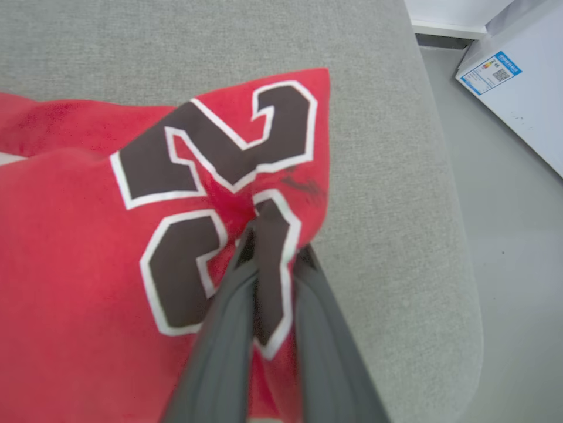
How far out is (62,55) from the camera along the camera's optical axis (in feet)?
0.528

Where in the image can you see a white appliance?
[558,99]

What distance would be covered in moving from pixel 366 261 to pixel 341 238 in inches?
0.90

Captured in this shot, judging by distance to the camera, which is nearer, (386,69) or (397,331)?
(397,331)

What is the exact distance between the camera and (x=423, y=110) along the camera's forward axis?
0.227 m

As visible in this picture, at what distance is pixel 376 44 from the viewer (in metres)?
0.230

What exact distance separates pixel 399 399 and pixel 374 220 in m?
0.113

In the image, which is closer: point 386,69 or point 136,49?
point 136,49

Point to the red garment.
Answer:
(14, 264)

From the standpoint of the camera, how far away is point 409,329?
19.0cm

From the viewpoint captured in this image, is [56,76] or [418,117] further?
[418,117]

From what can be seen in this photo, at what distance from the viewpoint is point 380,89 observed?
0.221 metres

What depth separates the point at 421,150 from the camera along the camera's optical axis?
21.9 centimetres

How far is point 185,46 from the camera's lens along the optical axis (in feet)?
0.601

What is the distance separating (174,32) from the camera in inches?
7.22

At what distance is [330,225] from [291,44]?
132 mm

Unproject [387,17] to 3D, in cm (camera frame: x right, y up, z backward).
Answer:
(8.9, 16.3, -24.0)

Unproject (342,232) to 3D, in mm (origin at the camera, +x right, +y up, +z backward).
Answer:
(40, -13, -191)

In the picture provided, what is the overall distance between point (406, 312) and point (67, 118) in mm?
232
